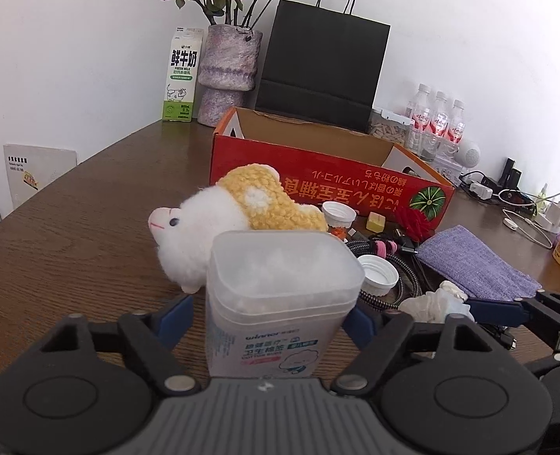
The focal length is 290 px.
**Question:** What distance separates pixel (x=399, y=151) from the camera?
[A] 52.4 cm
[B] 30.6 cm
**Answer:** A

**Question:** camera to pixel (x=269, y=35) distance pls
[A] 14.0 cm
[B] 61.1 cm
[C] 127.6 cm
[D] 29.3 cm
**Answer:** B

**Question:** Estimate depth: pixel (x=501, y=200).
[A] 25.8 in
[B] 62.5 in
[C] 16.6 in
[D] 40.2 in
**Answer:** A

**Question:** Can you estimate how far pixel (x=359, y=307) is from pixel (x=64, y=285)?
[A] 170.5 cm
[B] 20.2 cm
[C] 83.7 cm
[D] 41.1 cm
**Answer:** B

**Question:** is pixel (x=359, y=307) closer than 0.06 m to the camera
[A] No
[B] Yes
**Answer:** A

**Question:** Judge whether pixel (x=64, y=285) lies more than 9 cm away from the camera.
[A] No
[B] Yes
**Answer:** B

